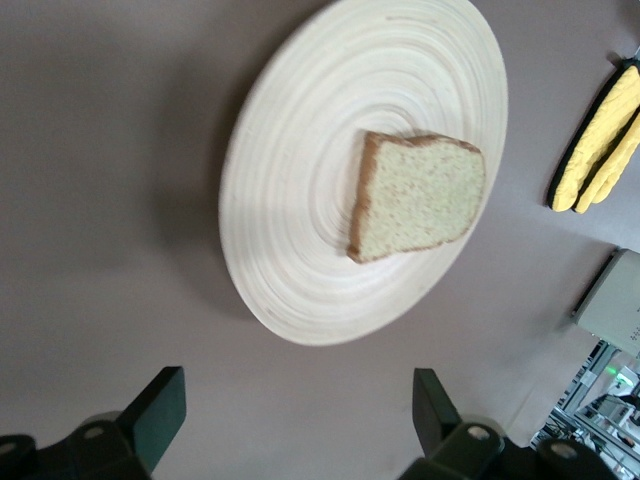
Estimate the distance from the camera to the spot at [589, 276]. Answer in meters. Return JSON.
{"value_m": 1.031}
hey which is further back, the spot at [187, 368] or the spot at [336, 44]
Return JSON.
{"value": "spot at [187, 368]"}
How far away from the viewer does the spot at [447, 401] sit (meters)? Return JSON.
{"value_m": 0.126}
Pick the nearer of the spot at [473, 369] and the spot at [384, 417]. Return JSON.
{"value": "spot at [384, 417]"}
Taking depth into account, what's the distance between the spot at [447, 401] and the spot at [187, 368] (meters)? Return JSON.
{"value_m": 0.272}
What's the distance to the spot at [90, 225] from the camera position (meters)? Return JSON.
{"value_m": 0.240}
Please give distance of the spot at [473, 369] from the spot at [384, 417]. Answer in meters. Return JSON.
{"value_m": 0.261}
